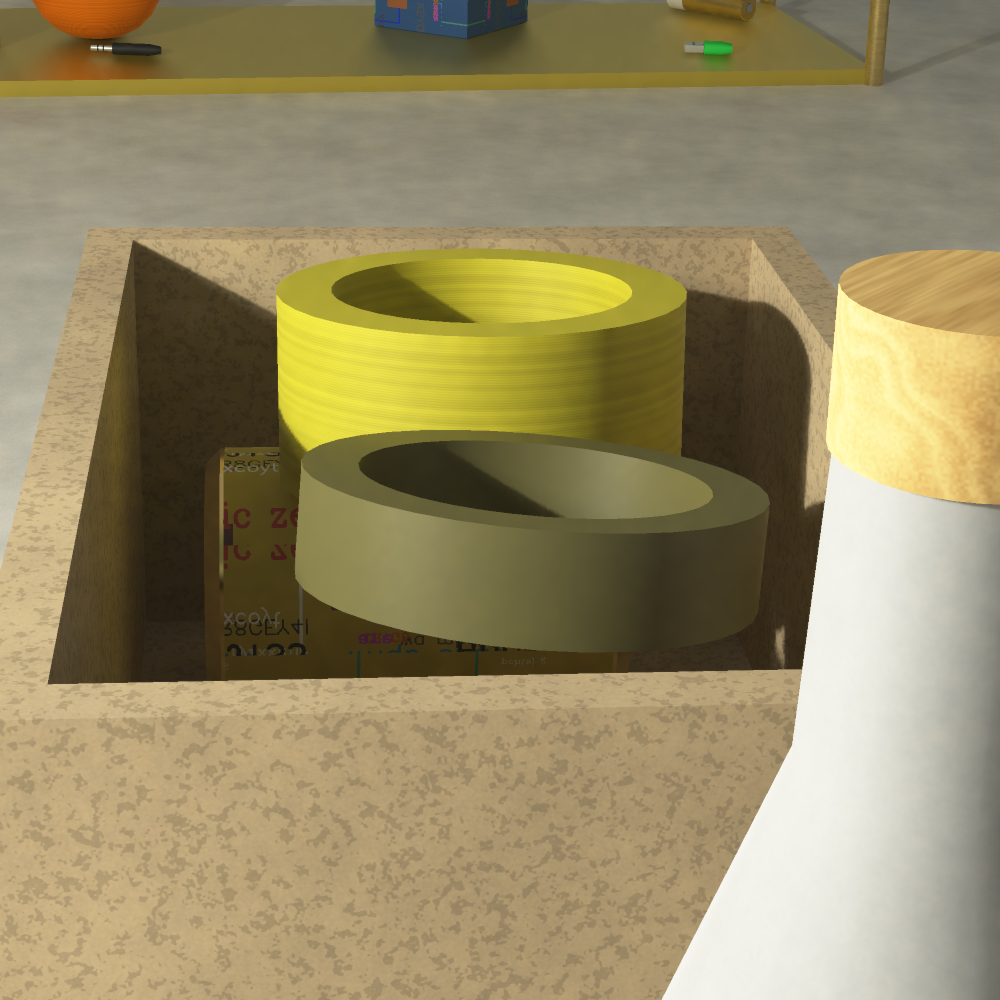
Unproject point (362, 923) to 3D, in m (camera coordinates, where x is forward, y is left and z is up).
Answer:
(0.401, 0.024, -0.073)

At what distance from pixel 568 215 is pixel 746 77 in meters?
0.334

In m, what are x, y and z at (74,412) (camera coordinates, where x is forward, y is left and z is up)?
(0.516, 0.094, 0.019)

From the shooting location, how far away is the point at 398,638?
0.595 metres

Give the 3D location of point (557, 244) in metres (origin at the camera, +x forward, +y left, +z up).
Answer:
(0.657, -0.016, 0.072)

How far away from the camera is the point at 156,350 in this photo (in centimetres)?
65.8

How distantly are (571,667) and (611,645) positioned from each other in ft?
0.486

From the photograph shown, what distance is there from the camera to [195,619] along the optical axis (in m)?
0.690

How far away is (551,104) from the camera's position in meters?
1.368

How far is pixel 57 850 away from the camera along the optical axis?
1.279 ft

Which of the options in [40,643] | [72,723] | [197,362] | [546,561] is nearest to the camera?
[72,723]

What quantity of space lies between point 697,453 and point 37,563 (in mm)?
287

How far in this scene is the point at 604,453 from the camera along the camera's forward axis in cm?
53.1

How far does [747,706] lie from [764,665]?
0.862ft

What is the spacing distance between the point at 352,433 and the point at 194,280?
0.118 m

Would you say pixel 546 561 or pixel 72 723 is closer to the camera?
pixel 72 723

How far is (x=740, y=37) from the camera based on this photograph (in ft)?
5.006

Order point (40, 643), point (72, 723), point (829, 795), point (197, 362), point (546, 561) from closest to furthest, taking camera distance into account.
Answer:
point (829, 795)
point (72, 723)
point (40, 643)
point (546, 561)
point (197, 362)

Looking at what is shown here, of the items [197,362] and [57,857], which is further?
[197,362]

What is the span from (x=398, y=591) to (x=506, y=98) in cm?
95.7

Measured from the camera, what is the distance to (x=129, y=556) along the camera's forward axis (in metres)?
0.613

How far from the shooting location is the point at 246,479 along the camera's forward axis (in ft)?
1.974
